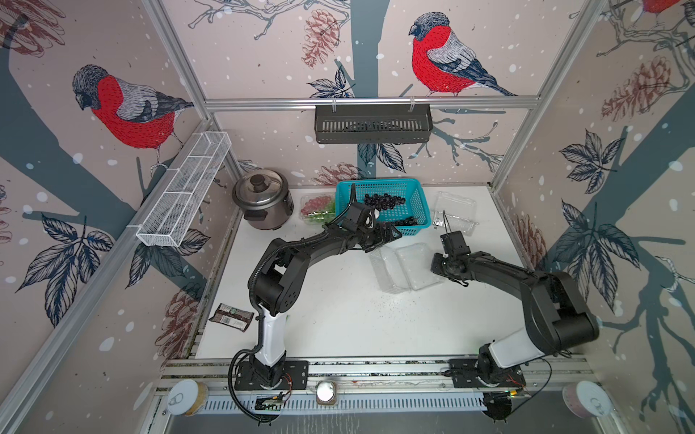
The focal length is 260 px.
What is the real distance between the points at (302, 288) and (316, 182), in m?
0.77
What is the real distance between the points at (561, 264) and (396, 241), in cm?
54.2
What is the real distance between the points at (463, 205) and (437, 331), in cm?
56.9
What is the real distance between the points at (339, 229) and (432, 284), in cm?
43.1
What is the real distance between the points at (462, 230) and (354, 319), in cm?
56.2
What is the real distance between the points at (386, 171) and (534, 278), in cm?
81.8
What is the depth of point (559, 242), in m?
0.86
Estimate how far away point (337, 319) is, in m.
0.85
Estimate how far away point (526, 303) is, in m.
0.48
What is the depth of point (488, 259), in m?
0.65
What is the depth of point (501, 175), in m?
1.21
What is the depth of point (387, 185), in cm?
124.3
